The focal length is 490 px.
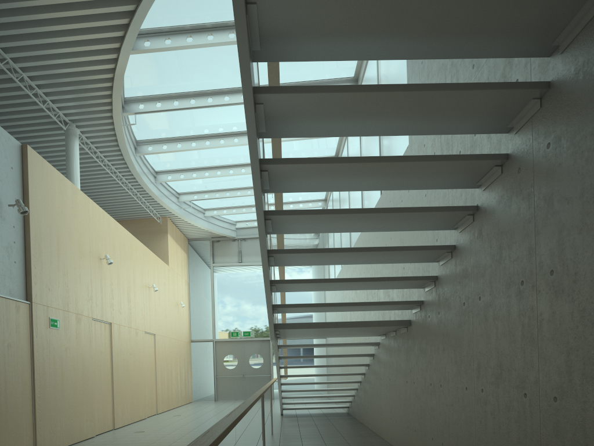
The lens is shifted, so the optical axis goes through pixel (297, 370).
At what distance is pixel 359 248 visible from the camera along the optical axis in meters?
3.96

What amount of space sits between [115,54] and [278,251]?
187 inches

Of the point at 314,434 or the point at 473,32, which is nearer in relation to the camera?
the point at 473,32

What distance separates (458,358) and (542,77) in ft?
6.55

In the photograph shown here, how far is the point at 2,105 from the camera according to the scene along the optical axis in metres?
7.59

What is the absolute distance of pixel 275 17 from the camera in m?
2.17

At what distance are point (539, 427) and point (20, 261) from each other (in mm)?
6325

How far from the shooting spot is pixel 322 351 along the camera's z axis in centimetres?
1728

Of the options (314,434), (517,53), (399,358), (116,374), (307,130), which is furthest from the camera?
(116,374)

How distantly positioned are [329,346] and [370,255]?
333 cm

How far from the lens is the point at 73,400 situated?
7.63 metres

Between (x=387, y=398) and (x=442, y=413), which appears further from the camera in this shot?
(x=387, y=398)

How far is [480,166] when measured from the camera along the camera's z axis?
3.10 m

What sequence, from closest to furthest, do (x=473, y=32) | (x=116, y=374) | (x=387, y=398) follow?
1. (x=473, y=32)
2. (x=387, y=398)
3. (x=116, y=374)

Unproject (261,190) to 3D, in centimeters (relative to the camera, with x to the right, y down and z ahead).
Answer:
(-23, -114, 311)

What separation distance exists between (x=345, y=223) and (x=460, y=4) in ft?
5.50

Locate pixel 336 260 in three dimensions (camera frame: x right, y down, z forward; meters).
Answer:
(0.34, -0.95, 4.24)

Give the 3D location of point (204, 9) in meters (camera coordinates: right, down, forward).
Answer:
(-1.24, -4.82, 6.59)

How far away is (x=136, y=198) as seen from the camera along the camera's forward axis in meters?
11.8

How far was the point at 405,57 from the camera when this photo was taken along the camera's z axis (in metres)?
2.48

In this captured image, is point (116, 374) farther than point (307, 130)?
Yes

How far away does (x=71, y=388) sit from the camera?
24.8 feet

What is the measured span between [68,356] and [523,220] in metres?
6.69
